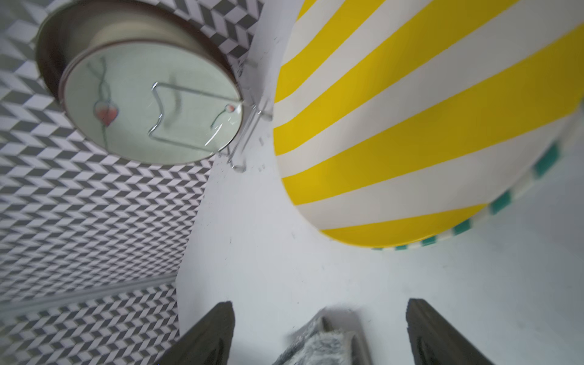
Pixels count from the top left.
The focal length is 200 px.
Prompt: Find the yellow-and-white striped plate. Give the pixel, then the depth in meters.
Response: (411, 126), 0.136m

